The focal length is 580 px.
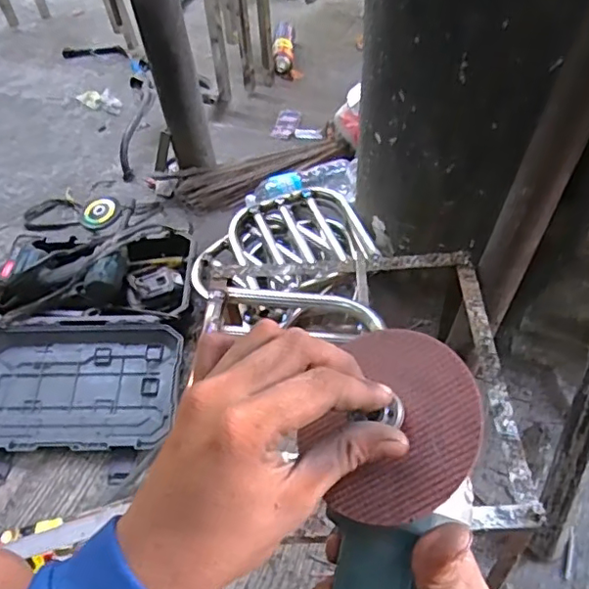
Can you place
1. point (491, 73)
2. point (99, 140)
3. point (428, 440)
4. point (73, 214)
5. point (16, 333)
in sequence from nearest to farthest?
point (428, 440) < point (491, 73) < point (16, 333) < point (73, 214) < point (99, 140)

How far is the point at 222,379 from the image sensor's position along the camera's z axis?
0.264 meters

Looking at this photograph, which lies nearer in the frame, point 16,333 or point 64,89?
point 16,333

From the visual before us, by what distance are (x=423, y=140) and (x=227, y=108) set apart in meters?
0.865

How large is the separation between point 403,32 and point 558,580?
0.774 metres

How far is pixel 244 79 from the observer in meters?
1.607

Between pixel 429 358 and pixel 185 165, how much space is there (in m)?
1.106

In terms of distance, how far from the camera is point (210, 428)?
0.809 ft

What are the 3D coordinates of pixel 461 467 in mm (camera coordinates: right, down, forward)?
(82, 84, 284)

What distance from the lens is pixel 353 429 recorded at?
0.926 feet

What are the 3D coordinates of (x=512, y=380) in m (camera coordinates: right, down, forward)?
(0.385, 0.151, 1.027)

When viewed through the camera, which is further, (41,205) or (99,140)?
(99,140)

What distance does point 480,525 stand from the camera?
584 millimetres

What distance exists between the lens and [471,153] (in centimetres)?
84.1

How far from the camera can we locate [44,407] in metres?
1.020

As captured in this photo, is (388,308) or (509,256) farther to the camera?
(388,308)

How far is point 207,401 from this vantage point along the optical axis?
0.833ft

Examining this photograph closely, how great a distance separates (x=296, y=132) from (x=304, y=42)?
19.34 inches

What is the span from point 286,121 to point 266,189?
1.186ft

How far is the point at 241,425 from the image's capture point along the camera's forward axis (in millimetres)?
243

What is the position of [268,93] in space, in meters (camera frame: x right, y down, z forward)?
(-0.073, -0.570, 1.647)

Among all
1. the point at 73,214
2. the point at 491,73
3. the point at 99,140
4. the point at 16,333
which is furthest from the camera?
the point at 99,140

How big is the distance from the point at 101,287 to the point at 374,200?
1.733 feet
